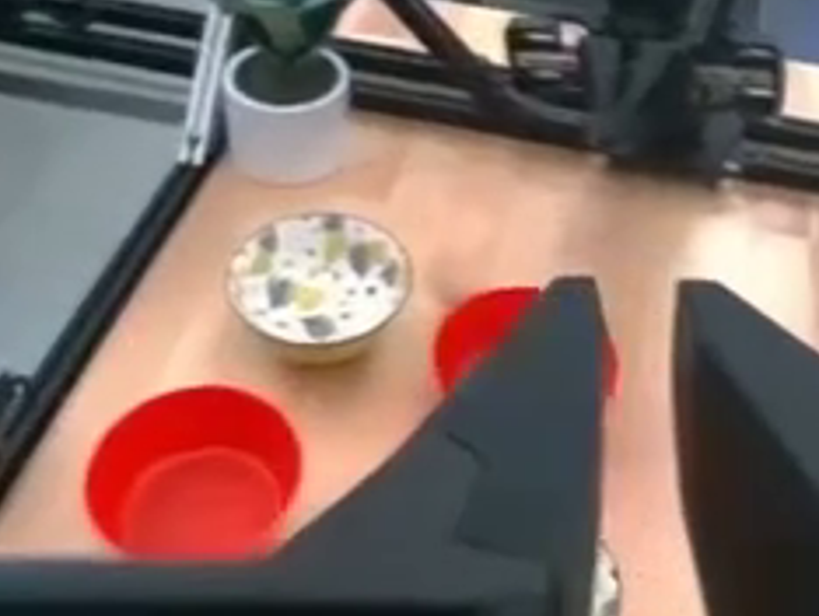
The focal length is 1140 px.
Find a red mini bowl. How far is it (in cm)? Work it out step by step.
Location: (194, 470)
Edge pixels: (89, 472), (299, 472)
Size in pixels = 299 − 89 = 210 px
Real size ≈ 11.5 cm
Depth = focal length × real size ÷ size in pixels = 1140 × 11.5 ÷ 210 = 62.4 cm
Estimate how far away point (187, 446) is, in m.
0.669
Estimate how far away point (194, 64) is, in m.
0.988
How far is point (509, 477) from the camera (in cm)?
6.7
